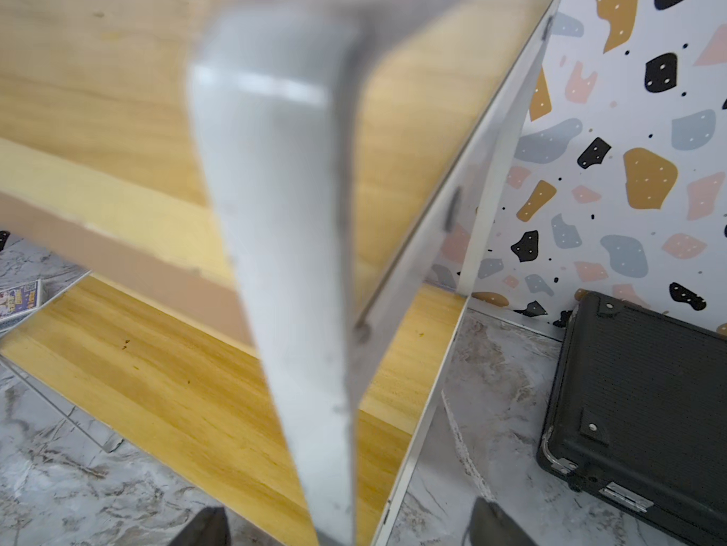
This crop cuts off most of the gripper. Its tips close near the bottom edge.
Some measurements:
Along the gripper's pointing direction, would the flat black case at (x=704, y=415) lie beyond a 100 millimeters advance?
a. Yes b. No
a
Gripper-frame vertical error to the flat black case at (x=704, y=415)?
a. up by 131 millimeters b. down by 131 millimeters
b
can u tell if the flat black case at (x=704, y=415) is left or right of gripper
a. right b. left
a
